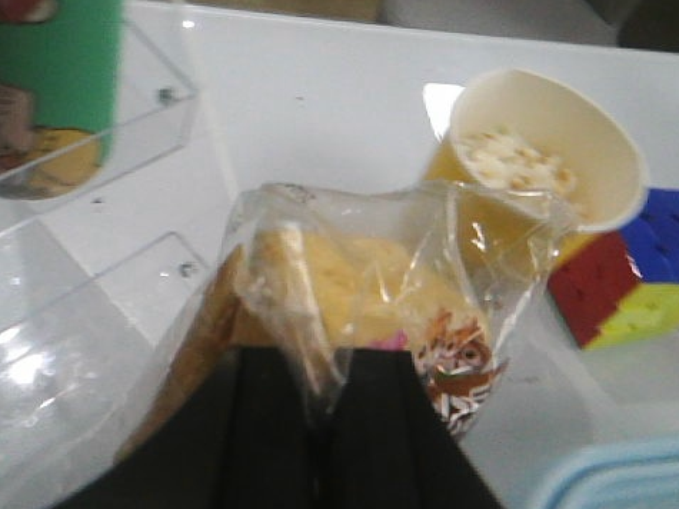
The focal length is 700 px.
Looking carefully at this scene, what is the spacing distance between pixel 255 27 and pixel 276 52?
3.6cm

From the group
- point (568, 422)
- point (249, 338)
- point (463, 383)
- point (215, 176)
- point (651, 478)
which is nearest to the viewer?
point (249, 338)

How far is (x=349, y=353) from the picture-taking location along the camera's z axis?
0.366 ft

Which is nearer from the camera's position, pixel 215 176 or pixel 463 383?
pixel 463 383

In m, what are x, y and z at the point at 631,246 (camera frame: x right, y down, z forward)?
(0.201, -0.006, 0.492)

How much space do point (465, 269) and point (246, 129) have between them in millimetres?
443

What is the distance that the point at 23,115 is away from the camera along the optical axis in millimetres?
225

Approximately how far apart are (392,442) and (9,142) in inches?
7.72

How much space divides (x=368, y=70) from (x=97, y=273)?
0.34 m

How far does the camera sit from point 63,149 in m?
0.25

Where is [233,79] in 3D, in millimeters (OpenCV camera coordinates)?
(-93, -155, 614)

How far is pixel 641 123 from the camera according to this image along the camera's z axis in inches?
29.29

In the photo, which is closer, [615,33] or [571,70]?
[571,70]

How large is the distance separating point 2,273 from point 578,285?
16.02 inches

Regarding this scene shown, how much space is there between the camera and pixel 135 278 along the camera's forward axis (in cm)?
48.0

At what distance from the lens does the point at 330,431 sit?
0.315 ft

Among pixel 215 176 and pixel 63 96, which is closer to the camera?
pixel 63 96

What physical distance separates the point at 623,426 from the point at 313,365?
18.68 inches

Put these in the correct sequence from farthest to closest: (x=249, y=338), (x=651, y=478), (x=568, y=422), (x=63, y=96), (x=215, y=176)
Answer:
(x=215, y=176), (x=568, y=422), (x=651, y=478), (x=63, y=96), (x=249, y=338)

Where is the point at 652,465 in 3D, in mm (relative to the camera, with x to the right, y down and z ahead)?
(123, 83, 284)

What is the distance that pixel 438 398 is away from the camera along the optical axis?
15.9 cm

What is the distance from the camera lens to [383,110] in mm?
646

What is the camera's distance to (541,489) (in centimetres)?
26.5
